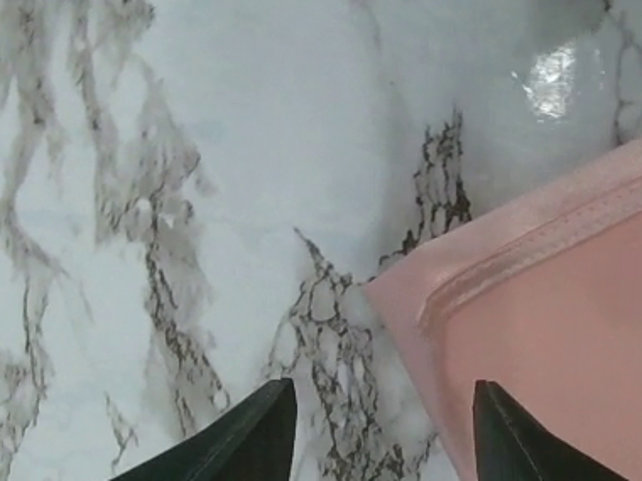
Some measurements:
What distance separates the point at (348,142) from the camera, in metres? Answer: 0.196 m
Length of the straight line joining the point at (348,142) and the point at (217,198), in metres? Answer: 0.046 m
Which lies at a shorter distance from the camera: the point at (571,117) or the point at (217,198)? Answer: the point at (571,117)
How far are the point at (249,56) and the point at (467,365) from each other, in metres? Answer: 0.111 m
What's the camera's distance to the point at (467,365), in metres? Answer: 0.185 m
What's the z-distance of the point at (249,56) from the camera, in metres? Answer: 0.206 m
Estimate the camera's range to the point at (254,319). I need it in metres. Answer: 0.209 m
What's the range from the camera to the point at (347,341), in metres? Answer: 0.198 m
